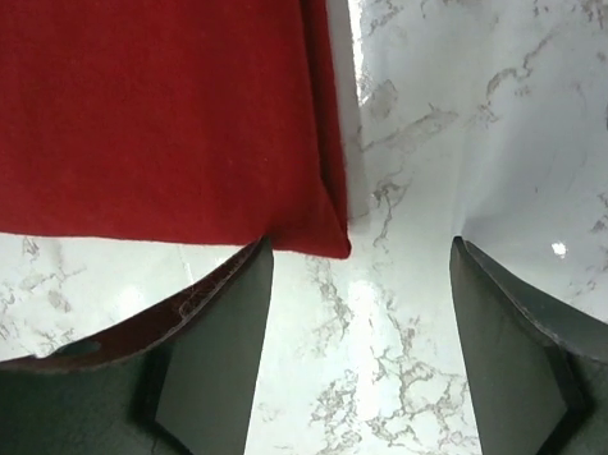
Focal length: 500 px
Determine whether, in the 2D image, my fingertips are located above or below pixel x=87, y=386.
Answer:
above
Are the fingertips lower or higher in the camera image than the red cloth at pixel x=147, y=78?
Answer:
lower
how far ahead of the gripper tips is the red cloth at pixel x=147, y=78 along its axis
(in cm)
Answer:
~4.2 centimeters
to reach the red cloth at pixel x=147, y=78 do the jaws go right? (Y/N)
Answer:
N
